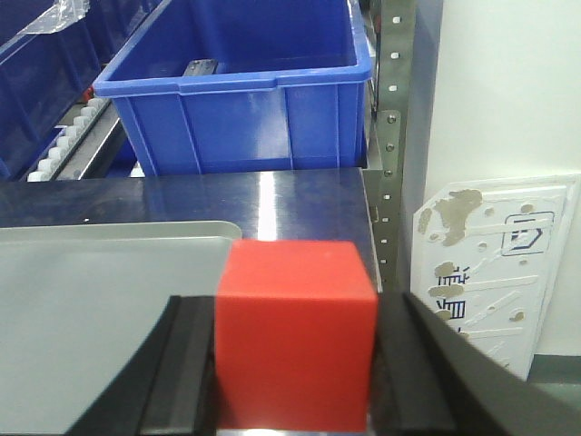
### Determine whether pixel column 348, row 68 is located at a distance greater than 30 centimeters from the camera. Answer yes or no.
Yes

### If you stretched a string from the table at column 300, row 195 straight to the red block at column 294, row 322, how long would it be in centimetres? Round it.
About 47 centimeters

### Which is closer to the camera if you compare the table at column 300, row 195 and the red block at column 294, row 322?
The red block

